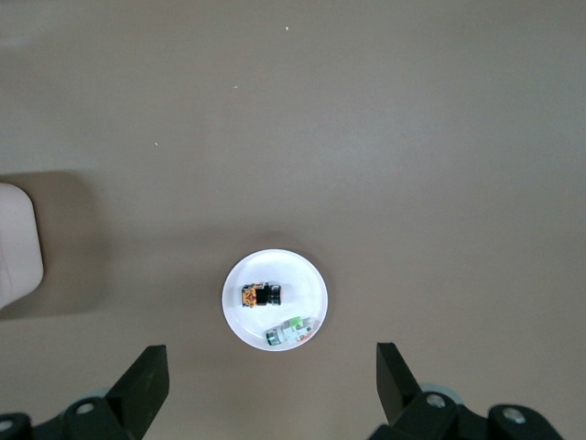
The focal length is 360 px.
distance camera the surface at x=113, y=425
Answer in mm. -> Close to 93 mm.
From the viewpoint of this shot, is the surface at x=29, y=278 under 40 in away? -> yes
